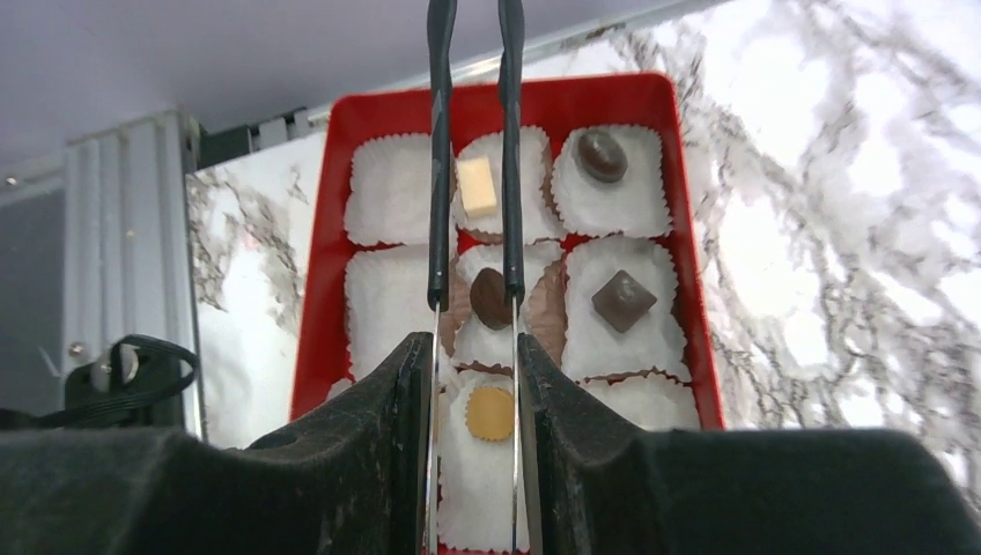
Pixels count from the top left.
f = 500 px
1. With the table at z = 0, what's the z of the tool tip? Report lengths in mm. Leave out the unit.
148
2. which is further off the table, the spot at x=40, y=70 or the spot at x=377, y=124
spot at x=40, y=70
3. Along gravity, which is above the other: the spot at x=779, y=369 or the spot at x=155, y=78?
spot at x=155, y=78
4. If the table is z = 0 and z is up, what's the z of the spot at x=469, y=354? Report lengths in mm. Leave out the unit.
15
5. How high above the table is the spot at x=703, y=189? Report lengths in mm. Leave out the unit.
0
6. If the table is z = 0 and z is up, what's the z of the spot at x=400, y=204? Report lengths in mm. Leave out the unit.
23
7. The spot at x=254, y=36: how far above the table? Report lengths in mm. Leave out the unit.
41
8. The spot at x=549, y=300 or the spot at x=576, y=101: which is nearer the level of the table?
spot at x=549, y=300
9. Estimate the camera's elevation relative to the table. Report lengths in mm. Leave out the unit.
292
